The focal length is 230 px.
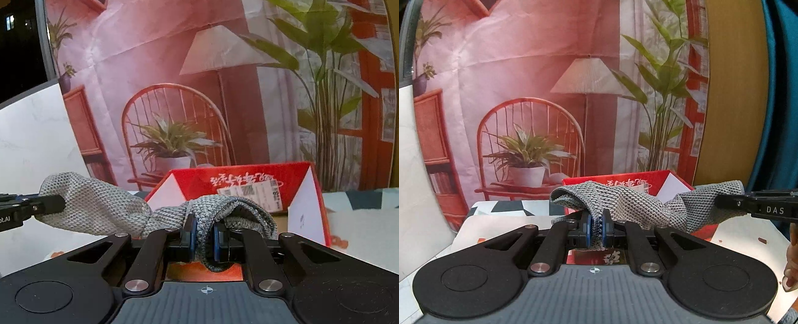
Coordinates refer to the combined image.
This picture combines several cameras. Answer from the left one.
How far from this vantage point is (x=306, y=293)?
4.9cm

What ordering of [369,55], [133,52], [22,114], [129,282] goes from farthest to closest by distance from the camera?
[22,114]
[133,52]
[369,55]
[129,282]

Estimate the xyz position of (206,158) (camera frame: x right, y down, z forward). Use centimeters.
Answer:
(2.3, -1.1, 77.2)

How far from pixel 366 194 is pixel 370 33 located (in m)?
0.428

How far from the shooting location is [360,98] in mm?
490

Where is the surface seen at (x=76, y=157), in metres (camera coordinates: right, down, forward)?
(-0.694, -0.026, 1.159)

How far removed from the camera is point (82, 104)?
89.1cm

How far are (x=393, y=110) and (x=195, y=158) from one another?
66.2cm

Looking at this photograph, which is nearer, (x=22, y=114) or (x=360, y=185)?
(x=360, y=185)

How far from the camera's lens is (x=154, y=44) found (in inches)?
25.73

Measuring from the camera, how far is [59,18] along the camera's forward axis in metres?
0.738

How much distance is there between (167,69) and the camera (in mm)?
679

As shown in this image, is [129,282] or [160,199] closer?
[129,282]

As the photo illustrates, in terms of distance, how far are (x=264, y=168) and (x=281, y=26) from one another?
0.382 metres

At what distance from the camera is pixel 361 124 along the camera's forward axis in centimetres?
51.6

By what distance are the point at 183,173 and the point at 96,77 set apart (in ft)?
1.923

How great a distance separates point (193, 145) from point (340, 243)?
54.5 centimetres

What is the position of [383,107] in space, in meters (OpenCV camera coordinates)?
(0.508, -0.154, 0.467)

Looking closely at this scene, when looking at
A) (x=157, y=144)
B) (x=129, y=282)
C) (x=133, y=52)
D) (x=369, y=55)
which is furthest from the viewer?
(x=157, y=144)

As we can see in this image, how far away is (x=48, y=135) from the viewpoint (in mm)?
1068

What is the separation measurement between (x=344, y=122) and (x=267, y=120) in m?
0.226

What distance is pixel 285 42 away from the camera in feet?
1.688

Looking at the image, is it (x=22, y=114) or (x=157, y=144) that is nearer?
(x=157, y=144)
